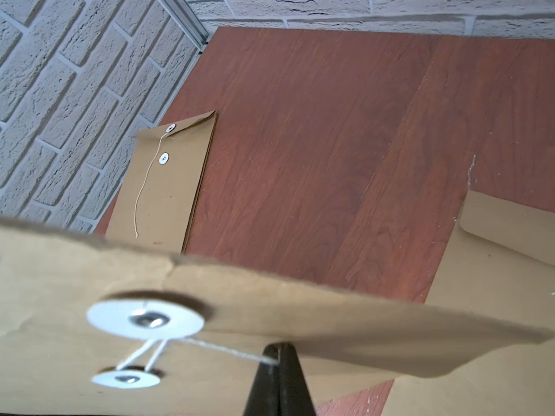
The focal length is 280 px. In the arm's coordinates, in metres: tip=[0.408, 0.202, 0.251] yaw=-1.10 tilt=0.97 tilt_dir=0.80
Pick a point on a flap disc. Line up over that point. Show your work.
Flap disc: pixel (146, 318)
Going straight down, the gripper lands at: (311, 360)
Error right in the picture ~ -0.017 m
Error up in the picture ~ 0.011 m
Picture right, in the arm's axes = (cos(yaw), sin(yaw)) = (cos(-1.10), sin(-1.10)) = (0.454, -0.891)
Picture up, in the arm's axes = (-sin(yaw), cos(yaw)) = (0.891, 0.454)
Move = error right * picture right + error up * picture up = -0.017 * (0.454, -0.891) + 0.011 * (0.891, 0.454) = (0.002, 0.020) m
New position = tip + move = (0.408, 0.202) + (0.002, 0.020) = (0.410, 0.222) m
Distance to move = sqrt(0.002**2 + 0.020**2) = 0.02010 m
Lined up to begin with (within 0.02 m)? 0.02010 >= 0.02, so no
